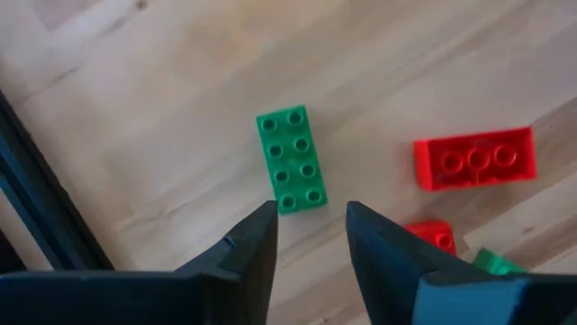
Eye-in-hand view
Shove the green block located at [289, 152] toward the red block located at [462, 162]: does it go right or left in this picture?
Answer: Right.
If the photo is rotated 180 degrees, on which side of the red block located at [462, 162] does the green block located at [289, 152] appear, left or right?
Answer: Right.
